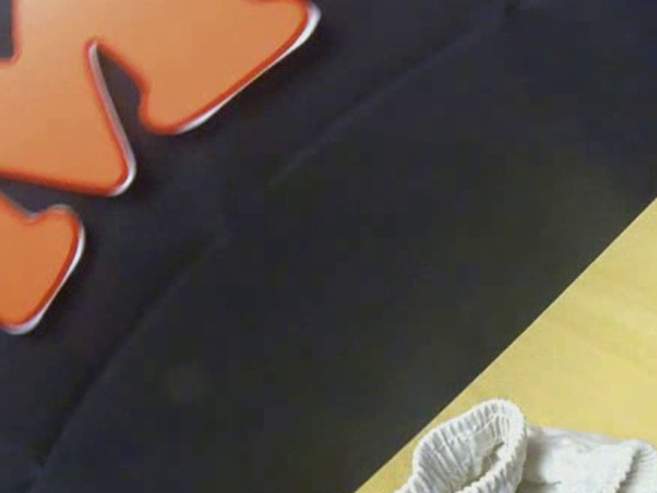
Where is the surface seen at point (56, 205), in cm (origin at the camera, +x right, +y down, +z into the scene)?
(-23.2, -5.3, 36.6)

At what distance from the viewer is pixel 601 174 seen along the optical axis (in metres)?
0.47

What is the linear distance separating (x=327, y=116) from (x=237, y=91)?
81 mm

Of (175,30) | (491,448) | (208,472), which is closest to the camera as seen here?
(491,448)

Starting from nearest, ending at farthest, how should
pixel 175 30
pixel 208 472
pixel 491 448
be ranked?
1. pixel 491 448
2. pixel 175 30
3. pixel 208 472

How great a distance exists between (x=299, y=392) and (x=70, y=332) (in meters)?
0.23

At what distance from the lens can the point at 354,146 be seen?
41.2cm

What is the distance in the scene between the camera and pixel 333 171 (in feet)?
1.35

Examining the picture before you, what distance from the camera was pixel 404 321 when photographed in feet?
1.50

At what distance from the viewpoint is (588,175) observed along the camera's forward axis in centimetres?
46.7

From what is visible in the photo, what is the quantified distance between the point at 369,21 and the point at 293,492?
0.54 m

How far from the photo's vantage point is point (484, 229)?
0.46 meters

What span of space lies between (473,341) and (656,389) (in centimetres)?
21.4

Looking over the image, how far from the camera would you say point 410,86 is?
1.342ft

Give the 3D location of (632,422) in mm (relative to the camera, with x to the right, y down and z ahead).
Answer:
(222, 140, 280)

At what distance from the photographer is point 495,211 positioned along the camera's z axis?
45.4cm

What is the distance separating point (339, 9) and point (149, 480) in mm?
546

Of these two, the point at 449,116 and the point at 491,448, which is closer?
the point at 491,448

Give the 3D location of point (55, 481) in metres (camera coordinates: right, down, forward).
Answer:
(-0.322, 0.257, 0.414)

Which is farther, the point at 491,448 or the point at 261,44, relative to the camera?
the point at 261,44

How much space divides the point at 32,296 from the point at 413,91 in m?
0.39

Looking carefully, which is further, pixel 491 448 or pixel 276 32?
pixel 276 32

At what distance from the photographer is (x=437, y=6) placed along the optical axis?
395mm
